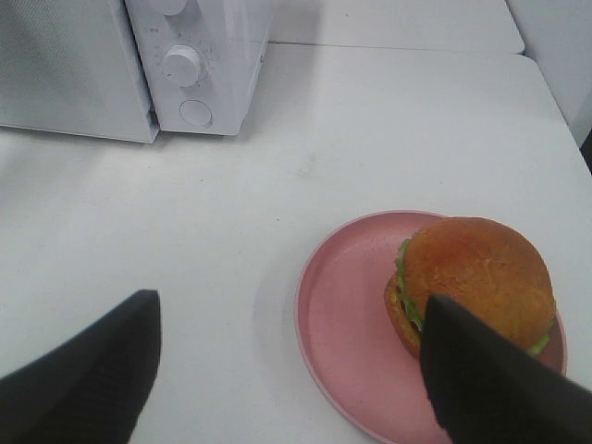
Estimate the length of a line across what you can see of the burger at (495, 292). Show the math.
Physical size: about 11.7 cm
Edges: (389, 281), (554, 299)
Size in the image = sqrt((554 - 389)^2 + (299 - 281)^2) = 166 px
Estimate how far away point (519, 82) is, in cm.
61.8
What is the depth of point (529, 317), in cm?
28.8
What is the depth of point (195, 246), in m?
0.438
